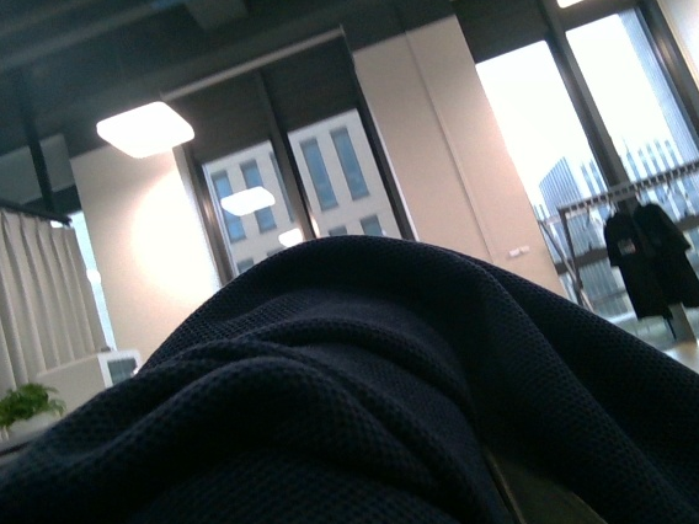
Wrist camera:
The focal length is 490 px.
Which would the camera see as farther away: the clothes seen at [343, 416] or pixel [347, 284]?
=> Pixel [347, 284].
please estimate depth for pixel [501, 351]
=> Its depth is about 0.080 metres.
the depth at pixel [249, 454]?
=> Pixel [249, 454] sits about 0.064 metres away.
